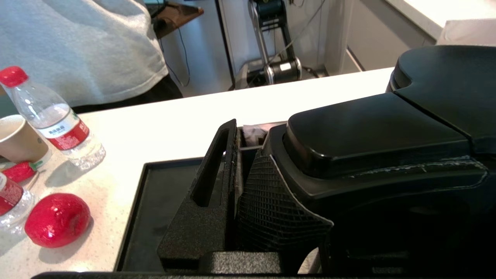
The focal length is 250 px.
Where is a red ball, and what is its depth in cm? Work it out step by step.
Location: (57, 219)
Edges: (38, 201), (76, 239)
Size in pixels = sqrt((76 - 38)^2 + (239 - 201)^2) = 54 px
Actual size ≈ 7.8 cm
Depth = focal length * actual size / size in pixels = 250 * 7.8 / 54 = 36.1 cm
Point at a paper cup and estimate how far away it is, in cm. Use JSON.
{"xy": [18, 137], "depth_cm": 47.7}
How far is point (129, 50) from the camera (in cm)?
63.7
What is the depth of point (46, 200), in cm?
37.1
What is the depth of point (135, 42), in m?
0.637
